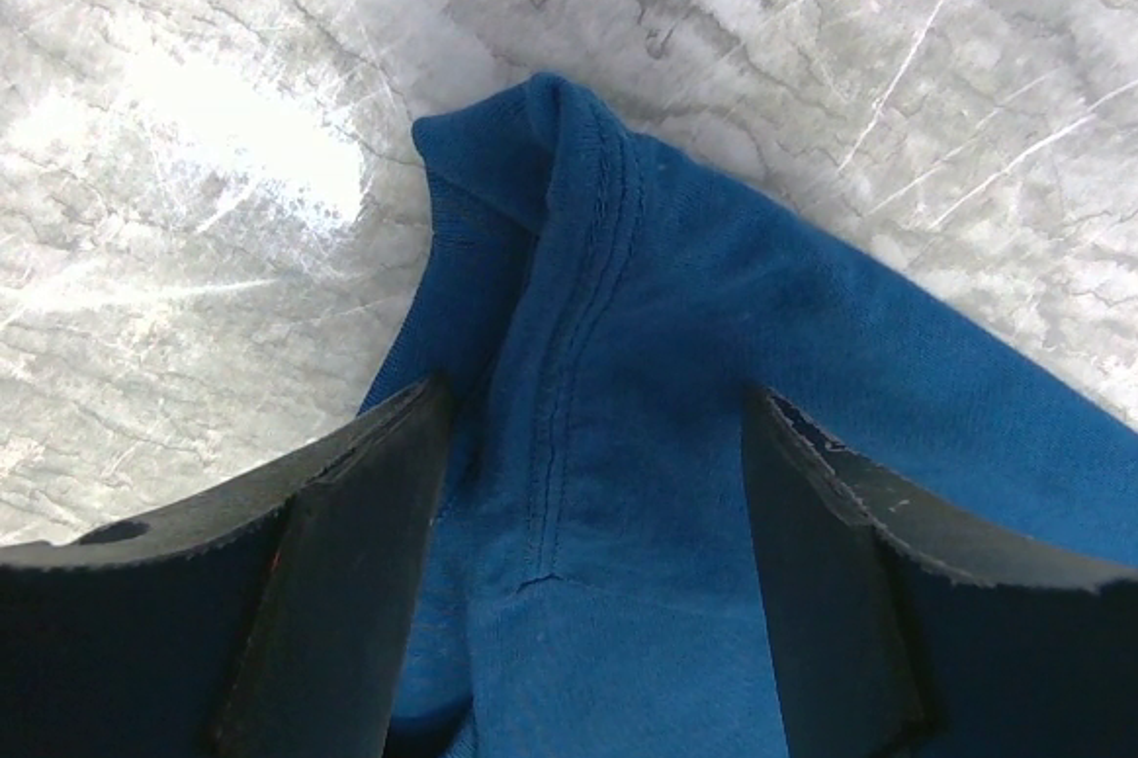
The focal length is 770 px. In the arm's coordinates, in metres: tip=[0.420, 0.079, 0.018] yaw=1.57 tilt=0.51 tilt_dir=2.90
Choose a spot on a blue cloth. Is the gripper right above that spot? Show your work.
Blue cloth: at (611, 292)
Going straight down, the gripper lands at: (591, 395)
Offset right in the image ≈ 0.003 m
Offset up in the image ≈ 0.022 m
Image right, in the arm's axes = (cos(yaw), sin(yaw)) = (cos(1.57), sin(1.57)) = (0.001, 1.000)
Image up, in the arm's axes = (-sin(yaw), cos(yaw)) = (-1.000, 0.001)
Move = offset right × image right + offset up × image up = 0.003 × (0.001, 1.000) + 0.022 × (-1.000, 0.001) = (-0.022, 0.003) m
Goal = tip + move = (0.420, 0.079) + (-0.022, 0.003) = (0.398, 0.082) m
Length of the move = √((-0.022)² + 0.003²) = 0.022 m
Lined up (within 0.02 m)? 0.022 ≥ 0.02, so no
